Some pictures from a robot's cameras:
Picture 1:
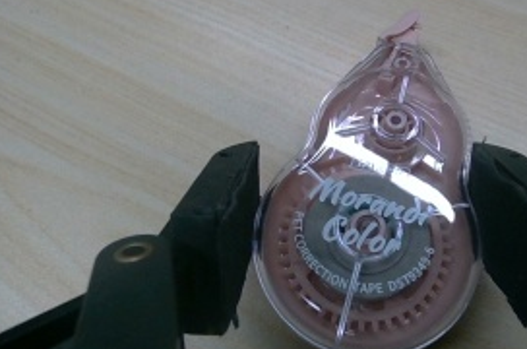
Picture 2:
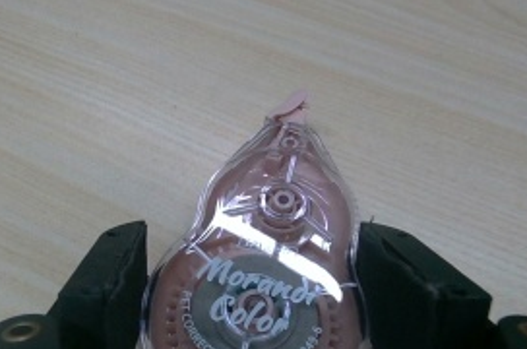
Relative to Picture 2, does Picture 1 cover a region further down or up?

Down.

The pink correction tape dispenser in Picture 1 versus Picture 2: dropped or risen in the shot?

Risen.

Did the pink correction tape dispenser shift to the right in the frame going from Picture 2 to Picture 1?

Yes.

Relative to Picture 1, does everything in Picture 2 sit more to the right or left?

Left.

